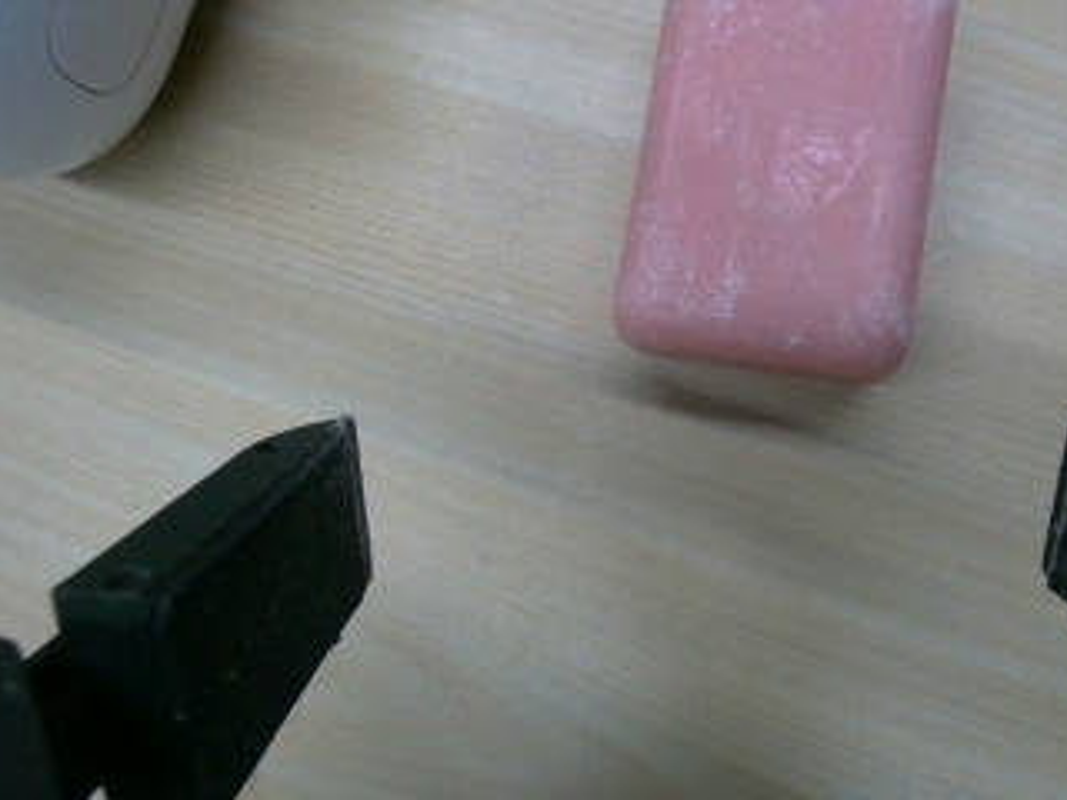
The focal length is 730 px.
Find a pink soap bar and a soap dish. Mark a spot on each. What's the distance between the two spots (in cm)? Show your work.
Pink soap bar: at (788, 181), depth ≈ 12.4 cm
Soap dish: at (51, 75), depth ≈ 12.5 cm
Difference across the image ≈ 12.9 cm
Depth difference = 12.5 − 12.4 = 0.1 cm
Distance = √(difference across the image² + depth difference²) = √(12.9² + 0.1²) = 12.9 cm
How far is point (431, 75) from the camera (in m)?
0.165
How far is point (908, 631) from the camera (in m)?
0.146
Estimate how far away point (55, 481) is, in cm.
16.8
